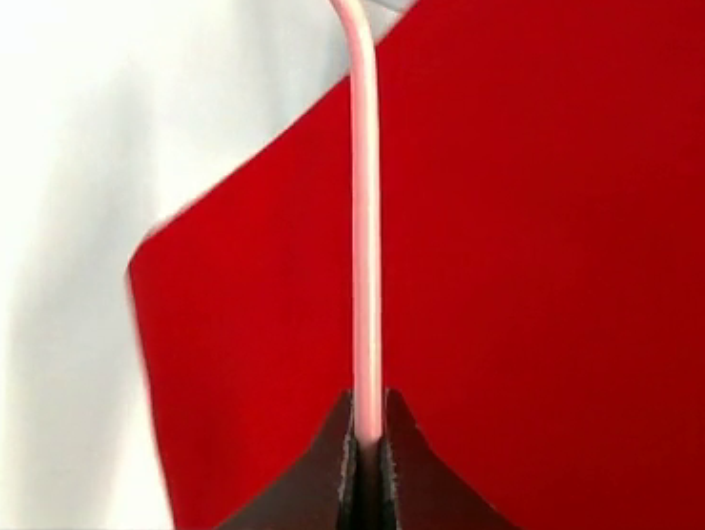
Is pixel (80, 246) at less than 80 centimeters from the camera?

Yes.

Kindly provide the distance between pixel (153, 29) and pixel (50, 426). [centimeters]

28.3 centimeters.

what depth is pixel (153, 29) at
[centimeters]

53.0 centimeters.

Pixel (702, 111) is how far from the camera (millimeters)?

168 millimeters.

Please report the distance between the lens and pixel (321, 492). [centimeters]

9.2 centimeters.

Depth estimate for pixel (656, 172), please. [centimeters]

17.1 centimeters.

